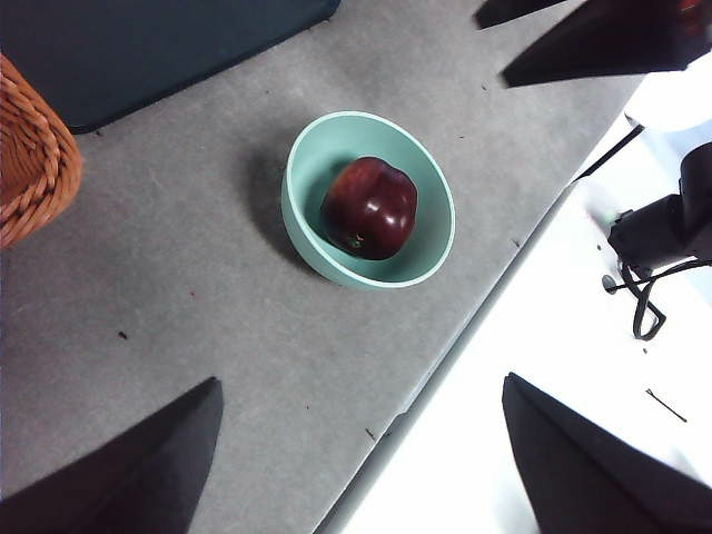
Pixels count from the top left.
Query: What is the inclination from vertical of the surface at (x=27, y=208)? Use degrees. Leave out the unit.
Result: 87
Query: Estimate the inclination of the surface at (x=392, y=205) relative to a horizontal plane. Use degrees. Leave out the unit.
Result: 11
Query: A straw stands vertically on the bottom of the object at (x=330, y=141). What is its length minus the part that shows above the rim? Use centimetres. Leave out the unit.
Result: 5.3
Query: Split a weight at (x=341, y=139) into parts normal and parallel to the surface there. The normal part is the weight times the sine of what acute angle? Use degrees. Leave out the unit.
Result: 23
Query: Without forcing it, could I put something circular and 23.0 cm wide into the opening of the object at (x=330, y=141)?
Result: no
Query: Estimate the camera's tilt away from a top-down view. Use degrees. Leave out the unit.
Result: 33
